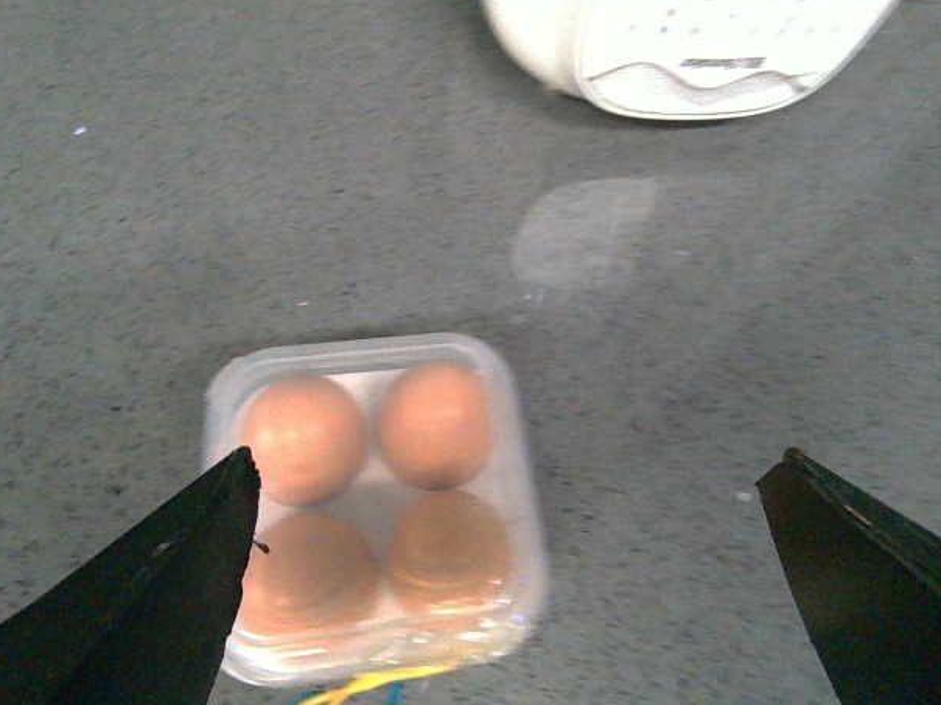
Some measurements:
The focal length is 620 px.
Operator: Which direction, left or right, aligns the end effector with the egg seen at column 305, row 424?
Robot: Left.
Operator: Depth estimate for the egg seen at column 305, row 424, please. Answer in centimetres. A rough figure will do. Say it as you would aloud.
Robot: Nineteen centimetres.
